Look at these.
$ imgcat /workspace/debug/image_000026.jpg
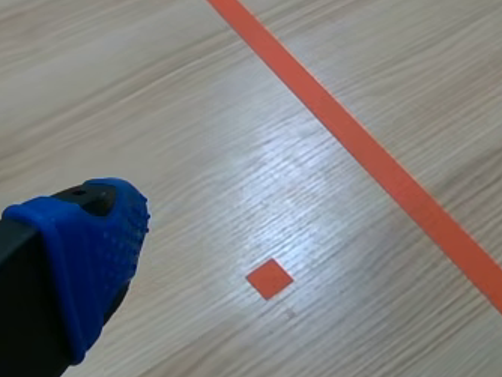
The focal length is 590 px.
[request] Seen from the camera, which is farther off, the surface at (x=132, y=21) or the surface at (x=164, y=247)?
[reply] the surface at (x=132, y=21)
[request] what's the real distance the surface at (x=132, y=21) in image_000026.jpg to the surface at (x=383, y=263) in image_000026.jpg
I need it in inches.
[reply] 10.3 inches
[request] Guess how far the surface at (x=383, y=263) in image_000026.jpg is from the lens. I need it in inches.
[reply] 13.2 inches
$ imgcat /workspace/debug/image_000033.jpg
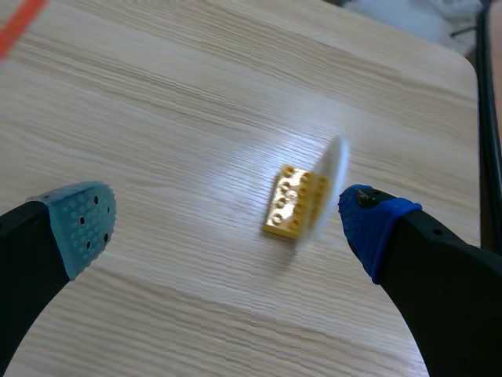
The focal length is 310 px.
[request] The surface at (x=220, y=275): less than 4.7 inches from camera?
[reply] no
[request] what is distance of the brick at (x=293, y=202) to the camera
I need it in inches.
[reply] 11.9 inches
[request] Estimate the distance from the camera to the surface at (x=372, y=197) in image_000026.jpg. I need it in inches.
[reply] 14.1 inches
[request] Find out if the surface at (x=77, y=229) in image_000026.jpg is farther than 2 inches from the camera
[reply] yes
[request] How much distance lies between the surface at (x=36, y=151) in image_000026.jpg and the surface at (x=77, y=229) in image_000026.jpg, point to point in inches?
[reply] 12.6 inches
